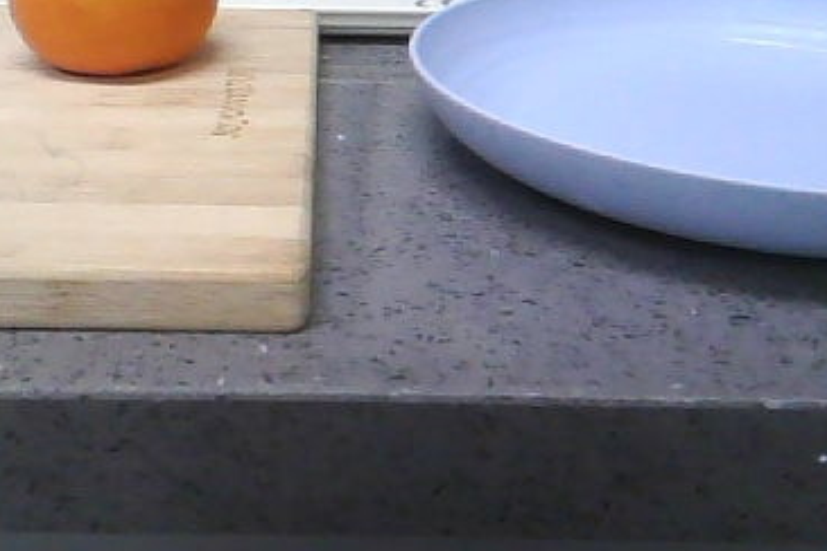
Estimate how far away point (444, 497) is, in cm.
25.3
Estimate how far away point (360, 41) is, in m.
0.485
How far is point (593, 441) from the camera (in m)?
0.247
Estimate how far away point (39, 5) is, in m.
0.369
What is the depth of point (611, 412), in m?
0.244
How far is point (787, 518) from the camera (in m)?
0.254
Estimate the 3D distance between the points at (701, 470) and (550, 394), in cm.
4.0
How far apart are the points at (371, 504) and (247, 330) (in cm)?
4.9
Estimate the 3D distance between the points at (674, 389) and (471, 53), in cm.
20.1
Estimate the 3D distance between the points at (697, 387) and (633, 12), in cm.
25.2
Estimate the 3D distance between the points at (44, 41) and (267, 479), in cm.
18.8
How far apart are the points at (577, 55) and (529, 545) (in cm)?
22.3
